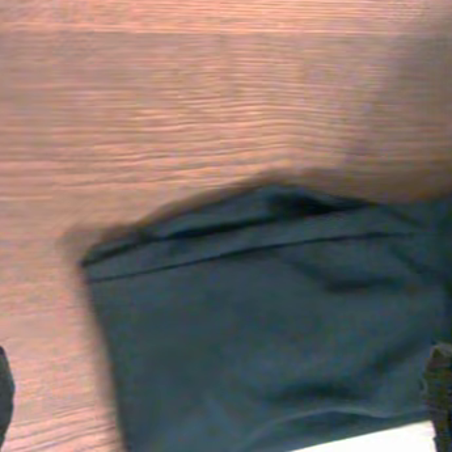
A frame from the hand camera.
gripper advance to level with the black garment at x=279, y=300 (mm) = 154
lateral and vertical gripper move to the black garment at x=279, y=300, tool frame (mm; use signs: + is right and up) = 38, -98
